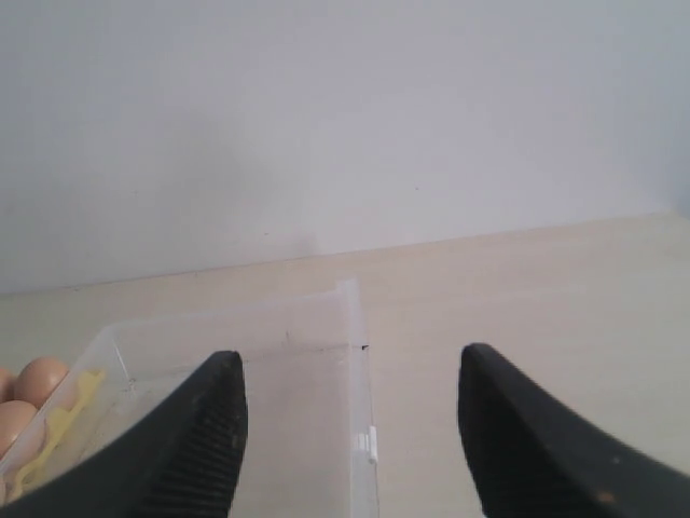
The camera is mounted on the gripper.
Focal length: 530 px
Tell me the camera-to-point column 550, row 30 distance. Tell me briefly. That's 57.7 cm.
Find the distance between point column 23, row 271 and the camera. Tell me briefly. It's roughly 73.5 cm from the lens.
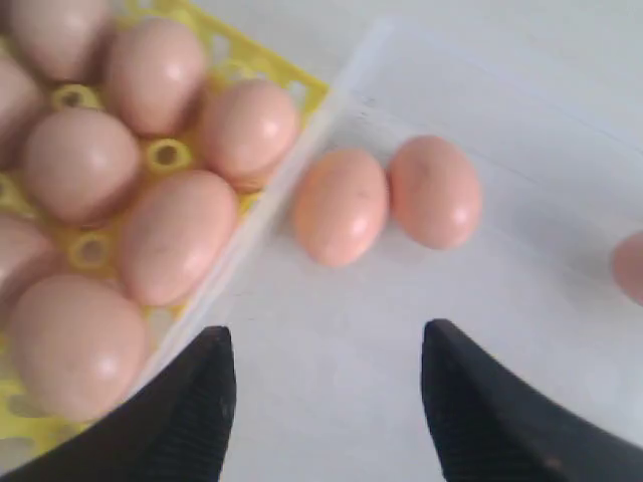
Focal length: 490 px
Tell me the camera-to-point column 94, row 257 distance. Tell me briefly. That's 19.2 cm.
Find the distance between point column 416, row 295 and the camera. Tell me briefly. It's roughly 25.6 cm from the lens.
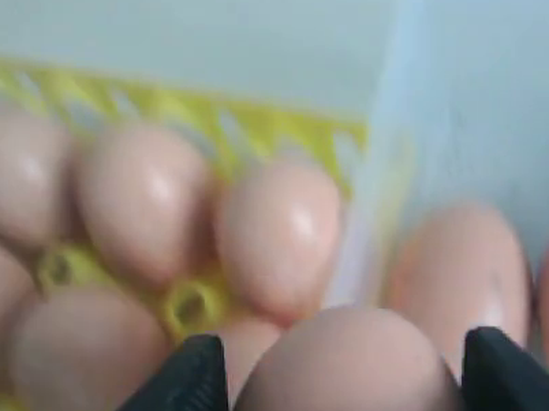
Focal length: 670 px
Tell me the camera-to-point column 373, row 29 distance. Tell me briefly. That's 26.7 cm.
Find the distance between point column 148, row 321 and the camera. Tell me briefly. It's roughly 19.4 cm from the lens.
